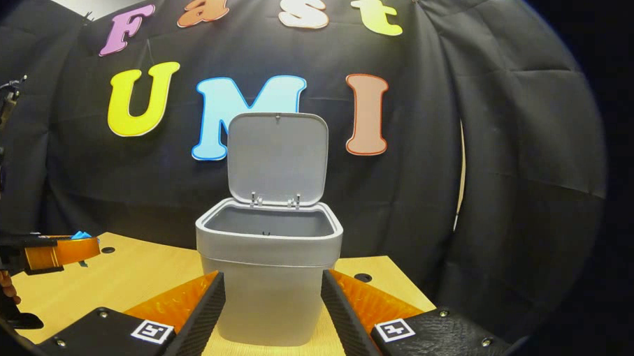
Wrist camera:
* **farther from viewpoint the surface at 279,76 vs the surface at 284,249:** The surface at 279,76
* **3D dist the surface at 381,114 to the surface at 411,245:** 0.572 meters
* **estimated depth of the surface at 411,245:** 0.804 meters
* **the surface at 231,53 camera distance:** 0.598 meters
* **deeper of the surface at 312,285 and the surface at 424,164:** The surface at 424,164
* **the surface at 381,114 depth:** 0.726 meters
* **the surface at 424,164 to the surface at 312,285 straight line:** 0.668 meters
